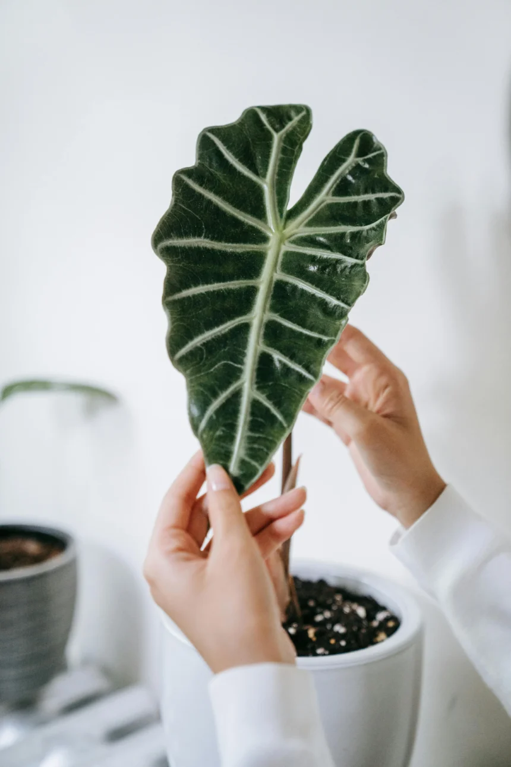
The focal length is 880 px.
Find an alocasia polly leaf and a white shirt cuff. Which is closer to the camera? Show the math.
Alocasia polly leaf: pixel (266, 273), depth: about 62.7 cm
White shirt cuff: pixel (444, 542), depth: about 72.6 cm
Depths: 62.7 < 72.6
Closer to the camera: alocasia polly leaf
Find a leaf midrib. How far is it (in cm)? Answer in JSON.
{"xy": [262, 293], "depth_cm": 62.1}
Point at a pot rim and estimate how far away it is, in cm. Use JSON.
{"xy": [365, 587], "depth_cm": 80.2}
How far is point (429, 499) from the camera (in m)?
0.736
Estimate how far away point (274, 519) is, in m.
0.629
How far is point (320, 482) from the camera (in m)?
0.890
